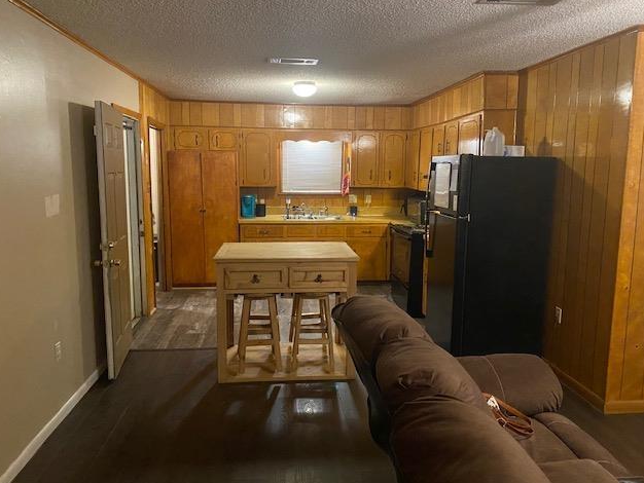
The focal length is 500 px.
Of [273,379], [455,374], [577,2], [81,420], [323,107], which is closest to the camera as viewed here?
[455,374]

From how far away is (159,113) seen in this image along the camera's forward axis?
574cm

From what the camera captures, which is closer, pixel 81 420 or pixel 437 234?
pixel 81 420

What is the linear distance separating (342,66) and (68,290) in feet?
8.65

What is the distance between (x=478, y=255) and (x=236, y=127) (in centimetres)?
395

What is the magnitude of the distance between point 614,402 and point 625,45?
2.14 metres

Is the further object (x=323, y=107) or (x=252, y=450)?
(x=323, y=107)

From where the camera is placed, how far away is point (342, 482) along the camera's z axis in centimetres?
241

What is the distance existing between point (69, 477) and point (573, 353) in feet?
10.3

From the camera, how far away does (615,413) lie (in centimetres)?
312

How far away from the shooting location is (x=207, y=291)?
612cm

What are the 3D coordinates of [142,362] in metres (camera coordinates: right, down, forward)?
(-1.39, 0.93, 3.90)

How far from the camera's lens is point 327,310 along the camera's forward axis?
358 cm

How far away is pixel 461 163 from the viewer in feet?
11.4

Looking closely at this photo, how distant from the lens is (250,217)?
6.56 m

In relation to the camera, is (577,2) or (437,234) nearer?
(577,2)

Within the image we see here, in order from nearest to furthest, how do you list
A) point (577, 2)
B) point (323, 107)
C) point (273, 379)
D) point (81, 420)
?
point (577, 2)
point (81, 420)
point (273, 379)
point (323, 107)

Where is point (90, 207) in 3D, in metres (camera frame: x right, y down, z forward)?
(-1.58, -0.23, 3.44)

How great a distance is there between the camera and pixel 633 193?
2.93 m

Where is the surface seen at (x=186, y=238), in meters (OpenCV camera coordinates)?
(-1.64, -0.03, 6.13)

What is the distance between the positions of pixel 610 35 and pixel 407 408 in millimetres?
2824

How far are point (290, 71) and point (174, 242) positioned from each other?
2.77 m

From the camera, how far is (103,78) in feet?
12.4
